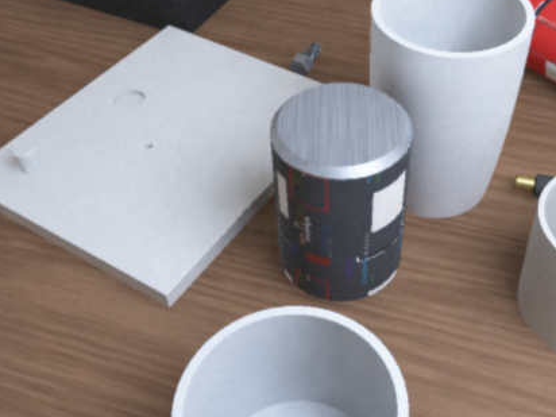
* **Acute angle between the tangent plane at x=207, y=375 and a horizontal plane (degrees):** 89°
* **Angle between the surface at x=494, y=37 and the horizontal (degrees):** 89°
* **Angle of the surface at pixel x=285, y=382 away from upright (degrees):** 2°
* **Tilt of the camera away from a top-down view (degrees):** 42°
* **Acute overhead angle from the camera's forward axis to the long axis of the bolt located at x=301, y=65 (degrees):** 32°
